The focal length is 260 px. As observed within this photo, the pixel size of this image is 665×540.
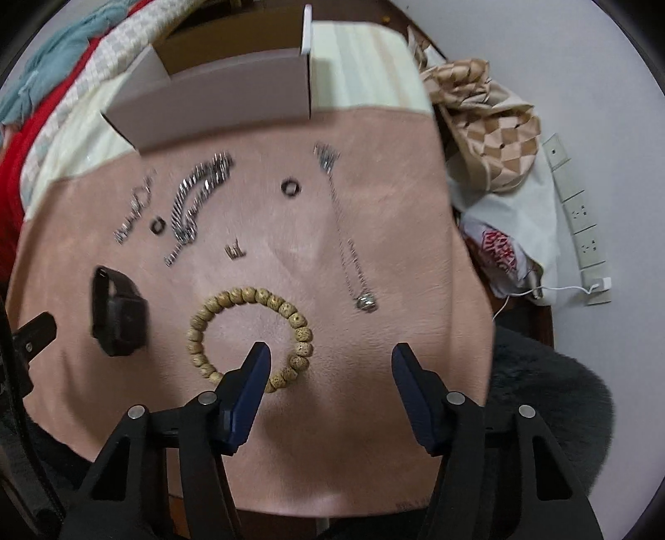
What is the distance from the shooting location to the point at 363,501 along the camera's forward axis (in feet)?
0.437

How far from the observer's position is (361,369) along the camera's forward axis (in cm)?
15.2

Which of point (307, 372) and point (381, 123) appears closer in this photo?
point (307, 372)

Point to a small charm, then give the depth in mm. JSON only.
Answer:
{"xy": [235, 251], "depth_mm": 162}

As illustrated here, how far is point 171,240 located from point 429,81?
59.0 cm

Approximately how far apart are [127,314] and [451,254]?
234 millimetres

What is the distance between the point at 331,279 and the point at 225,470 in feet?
0.517

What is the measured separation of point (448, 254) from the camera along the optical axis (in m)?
0.168

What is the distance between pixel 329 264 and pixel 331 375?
2.74 inches

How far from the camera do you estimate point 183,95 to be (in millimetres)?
132

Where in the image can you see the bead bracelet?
(249, 332)

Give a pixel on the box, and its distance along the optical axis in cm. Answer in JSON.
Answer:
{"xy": [216, 99], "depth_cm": 14.7}

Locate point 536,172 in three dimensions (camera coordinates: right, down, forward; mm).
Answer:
(532, -285, 455)

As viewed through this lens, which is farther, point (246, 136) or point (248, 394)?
point (246, 136)

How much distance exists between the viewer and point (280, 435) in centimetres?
14.2

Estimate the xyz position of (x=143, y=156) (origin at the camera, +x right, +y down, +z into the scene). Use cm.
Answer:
(-18.2, -12.3, 17.7)

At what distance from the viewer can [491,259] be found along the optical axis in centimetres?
48.8

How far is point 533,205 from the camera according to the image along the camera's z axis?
1.505ft

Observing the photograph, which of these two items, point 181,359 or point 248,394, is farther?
point 181,359

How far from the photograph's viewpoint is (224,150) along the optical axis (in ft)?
0.581
